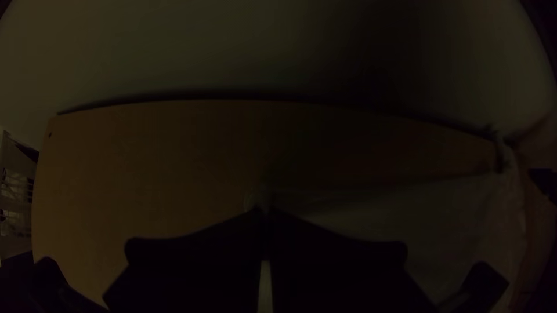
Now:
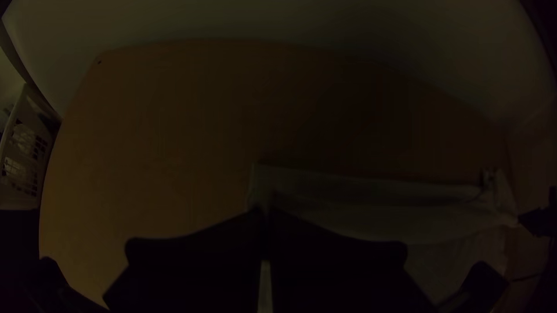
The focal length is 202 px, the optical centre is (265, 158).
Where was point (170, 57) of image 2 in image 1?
[122, 134]
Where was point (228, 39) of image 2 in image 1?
[207, 90]
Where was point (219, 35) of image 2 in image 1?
[190, 86]
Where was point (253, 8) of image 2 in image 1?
[240, 38]
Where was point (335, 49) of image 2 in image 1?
[382, 97]
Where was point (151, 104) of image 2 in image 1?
[109, 228]
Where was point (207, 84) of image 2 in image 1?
[176, 204]
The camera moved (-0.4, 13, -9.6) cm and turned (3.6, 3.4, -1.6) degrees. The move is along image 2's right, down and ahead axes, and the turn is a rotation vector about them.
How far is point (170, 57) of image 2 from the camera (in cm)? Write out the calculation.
Match in image 1: (122, 134)
Lens distortion: too large to triangulate
Estimated depth ≈ 24.1 cm
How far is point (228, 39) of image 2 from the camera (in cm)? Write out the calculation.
Match in image 1: (207, 90)
Lens distortion: too large to triangulate
Estimated depth ≈ 26.3 cm
